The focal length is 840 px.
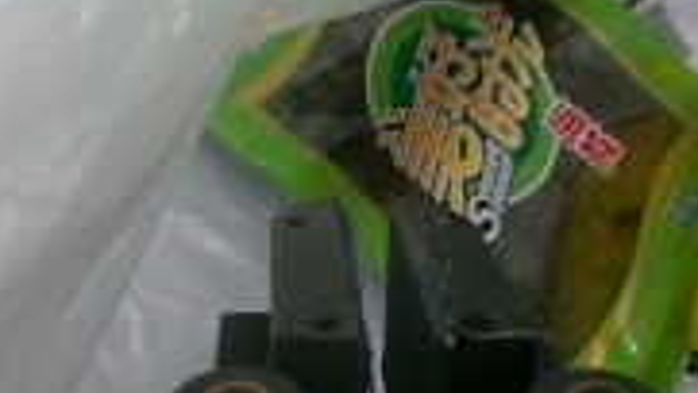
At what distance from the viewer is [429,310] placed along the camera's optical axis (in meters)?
0.086

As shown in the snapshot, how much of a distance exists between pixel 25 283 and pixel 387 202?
7.5 cm

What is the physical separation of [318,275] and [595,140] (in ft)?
0.443

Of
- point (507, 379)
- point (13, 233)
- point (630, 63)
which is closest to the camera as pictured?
point (507, 379)

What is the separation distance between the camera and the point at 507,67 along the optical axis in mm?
207

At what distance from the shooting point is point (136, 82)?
0.174 meters

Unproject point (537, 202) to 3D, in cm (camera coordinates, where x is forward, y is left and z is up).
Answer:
(19.7, -4.3, -0.2)

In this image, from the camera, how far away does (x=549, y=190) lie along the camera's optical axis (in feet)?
0.655

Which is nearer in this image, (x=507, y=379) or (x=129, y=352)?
(x=507, y=379)

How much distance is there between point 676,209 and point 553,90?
42 mm

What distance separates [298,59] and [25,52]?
0.056 meters

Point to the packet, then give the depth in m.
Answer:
(487, 125), 0.199 m

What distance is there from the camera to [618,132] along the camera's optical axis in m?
0.213

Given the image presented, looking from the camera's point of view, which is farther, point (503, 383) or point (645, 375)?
point (645, 375)

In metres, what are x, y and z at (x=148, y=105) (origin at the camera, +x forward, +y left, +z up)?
(0.175, 0.042, 0.019)

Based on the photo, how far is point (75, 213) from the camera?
0.539ft

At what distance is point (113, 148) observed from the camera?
6.70 inches

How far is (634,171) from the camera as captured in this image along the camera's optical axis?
21.1 cm
